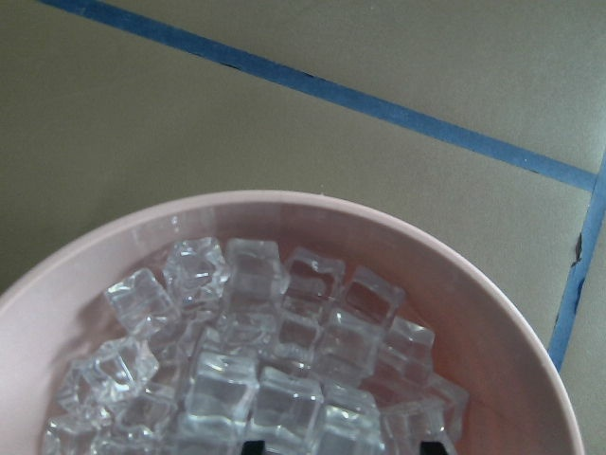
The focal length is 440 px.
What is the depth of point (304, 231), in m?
0.159
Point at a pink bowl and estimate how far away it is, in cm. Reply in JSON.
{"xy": [55, 319], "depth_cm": 15.2}
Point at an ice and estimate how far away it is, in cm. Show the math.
Location: (144, 307)
Edge pixels: (126, 278), (158, 330)
Span in pixels = √((158 − 126)² + (330 − 278)²) = 61 px
Actual span ≈ 2.4 cm
Distance from the camera = focal length × actual span / span in pixels = 440 × 2.4 / 61 = 17.3 cm
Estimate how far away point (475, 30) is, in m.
0.235
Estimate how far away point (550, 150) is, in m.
0.236
